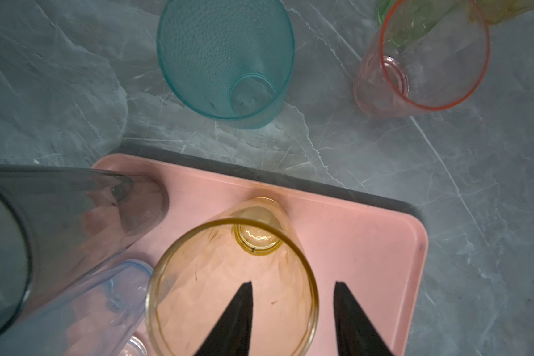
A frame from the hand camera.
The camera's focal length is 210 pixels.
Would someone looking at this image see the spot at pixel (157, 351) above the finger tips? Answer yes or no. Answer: no
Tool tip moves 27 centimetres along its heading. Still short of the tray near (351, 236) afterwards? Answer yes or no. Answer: no
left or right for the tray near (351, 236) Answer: right
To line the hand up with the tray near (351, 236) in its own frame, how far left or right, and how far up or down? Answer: right: 7.3 centimetres, down: 8.4 centimetres
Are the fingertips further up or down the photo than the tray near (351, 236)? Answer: down
